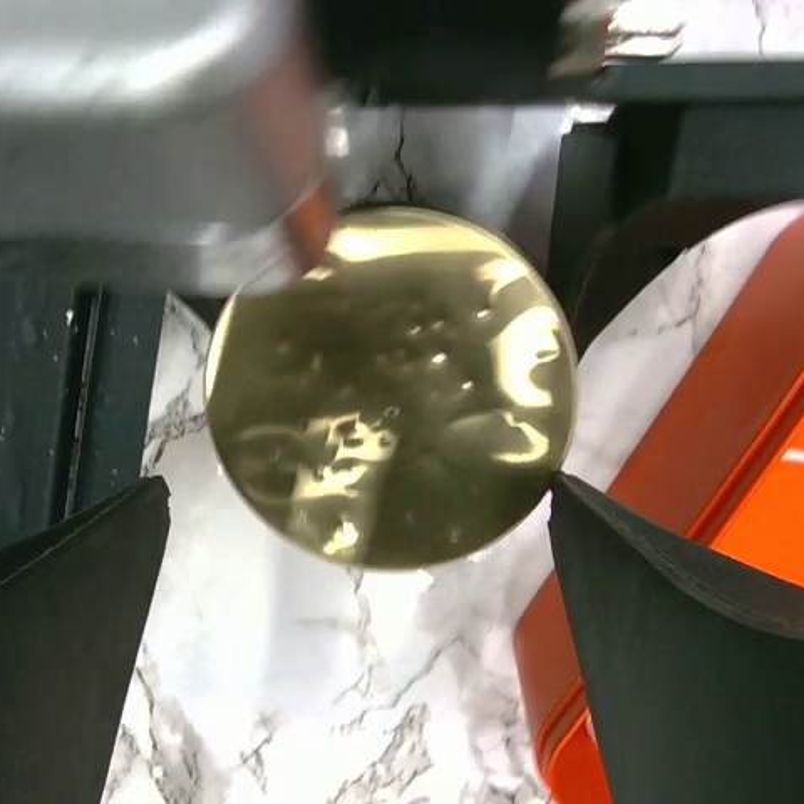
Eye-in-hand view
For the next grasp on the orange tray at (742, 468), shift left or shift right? The orange tray at (742, 468)? right.
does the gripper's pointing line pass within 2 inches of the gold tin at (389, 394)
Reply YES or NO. YES
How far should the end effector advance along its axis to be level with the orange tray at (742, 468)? 0.6 centimetres in the pointing direction.
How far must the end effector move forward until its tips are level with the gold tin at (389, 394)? It's 1.1 centimetres.
